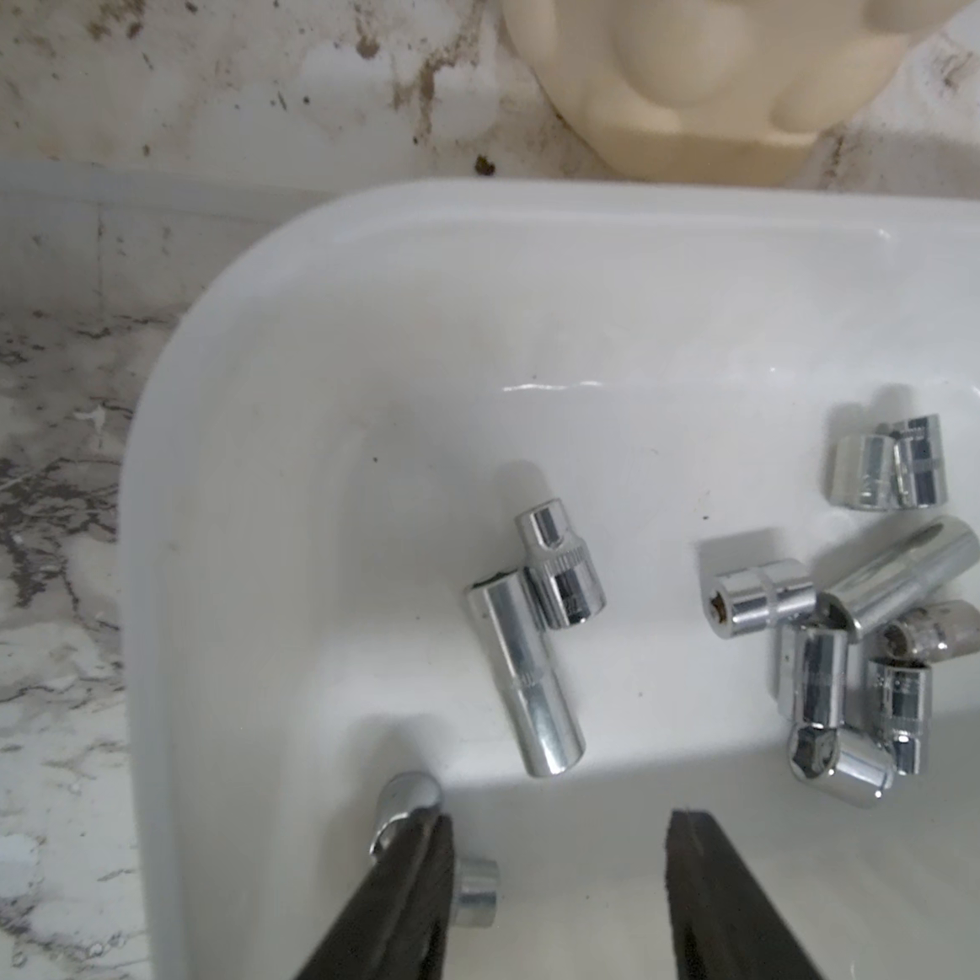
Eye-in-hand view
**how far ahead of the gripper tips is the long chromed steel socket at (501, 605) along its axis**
Approximately 55 mm.

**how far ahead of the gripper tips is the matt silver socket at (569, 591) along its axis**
Approximately 57 mm.

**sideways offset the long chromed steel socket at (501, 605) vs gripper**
14 mm to the left.

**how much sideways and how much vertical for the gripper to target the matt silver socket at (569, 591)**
3 mm to the right and 7 mm up.

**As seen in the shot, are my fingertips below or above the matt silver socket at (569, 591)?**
Below.

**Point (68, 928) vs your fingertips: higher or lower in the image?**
Lower.

